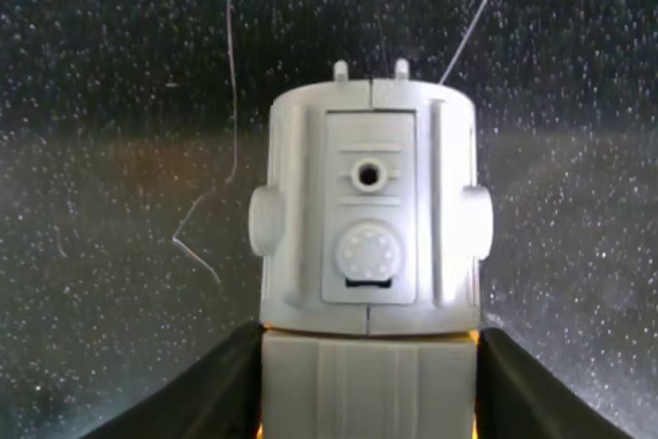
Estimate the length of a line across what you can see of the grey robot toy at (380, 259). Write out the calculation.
True size ≈ 4.1 cm
Opposite edges: (264, 259), (481, 259)
Apparent size = 481 - 264 = 217 px
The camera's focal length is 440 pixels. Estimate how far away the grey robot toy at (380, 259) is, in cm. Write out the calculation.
Distance from the camera = focal length × true size / apparent size = 440 × 4.1 / 217 = 8.3 cm
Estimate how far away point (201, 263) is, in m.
0.154
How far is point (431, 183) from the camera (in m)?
0.080
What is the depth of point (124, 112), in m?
0.168
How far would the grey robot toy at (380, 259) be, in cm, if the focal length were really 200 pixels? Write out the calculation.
Distance from the camera = focal length × true size / apparent size = 200 × 4.1 / 217 = 3.8 cm
